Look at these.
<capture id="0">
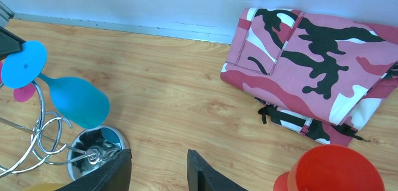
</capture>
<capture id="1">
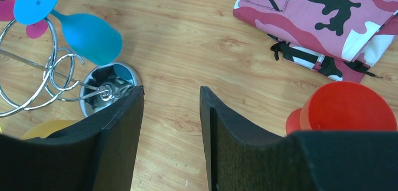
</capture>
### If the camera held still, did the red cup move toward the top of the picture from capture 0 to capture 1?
Yes

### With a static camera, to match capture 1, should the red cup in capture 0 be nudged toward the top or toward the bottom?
Toward the top

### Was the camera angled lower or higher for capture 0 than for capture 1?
Higher

